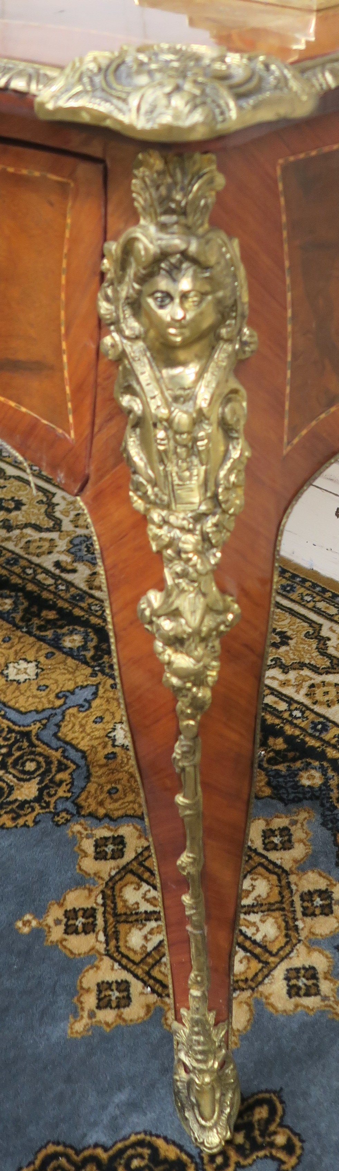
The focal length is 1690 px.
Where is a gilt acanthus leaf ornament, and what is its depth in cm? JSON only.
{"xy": [183, 510], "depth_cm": 107.3}
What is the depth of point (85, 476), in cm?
115.9
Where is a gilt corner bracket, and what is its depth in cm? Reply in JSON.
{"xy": [176, 92], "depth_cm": 94.5}
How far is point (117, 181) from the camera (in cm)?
103.4
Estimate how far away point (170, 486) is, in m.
1.07
